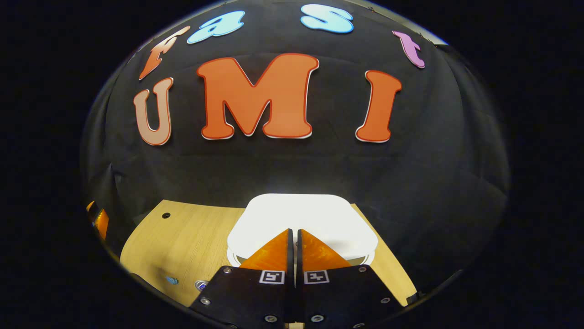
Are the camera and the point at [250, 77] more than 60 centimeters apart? no
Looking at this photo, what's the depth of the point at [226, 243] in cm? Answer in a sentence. That's 40.7 centimeters.
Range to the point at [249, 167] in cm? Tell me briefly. About 47.9 centimeters from the camera.
